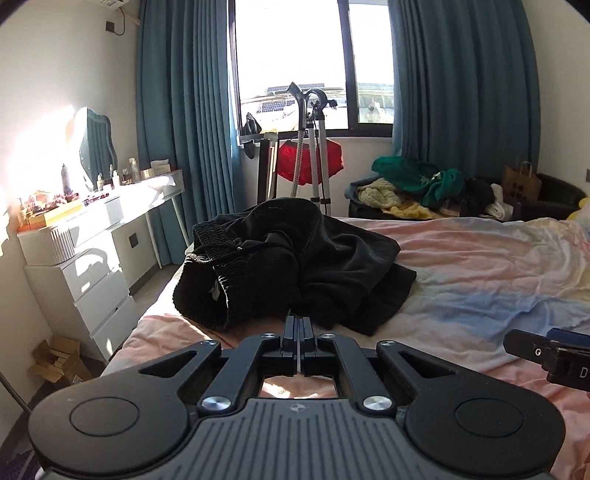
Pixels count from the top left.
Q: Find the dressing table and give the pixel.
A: (96, 218)
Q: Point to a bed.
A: (479, 266)
